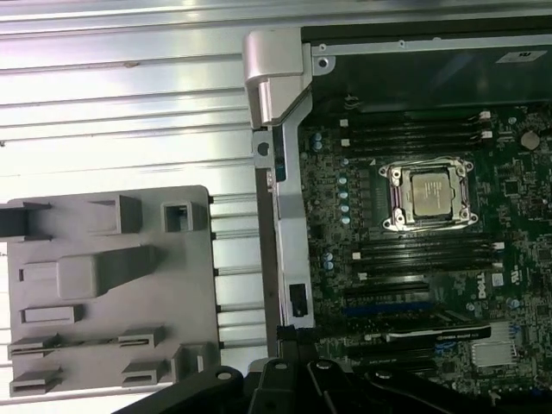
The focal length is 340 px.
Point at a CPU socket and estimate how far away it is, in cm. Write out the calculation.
Pixel: (428, 190)
Edge pixels: (391, 198), (468, 192)
Apparent span = sqrt((468 - 391)^2 + (198 - 192)^2) = 77 px
Physical span: about 8.2 cm
Distance from the camera = focal length * physical span / apparent span = 340 * 8.2 / 77 = 36.2 cm
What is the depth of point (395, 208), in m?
0.35
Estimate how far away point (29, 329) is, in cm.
35.7
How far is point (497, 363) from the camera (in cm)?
34.8
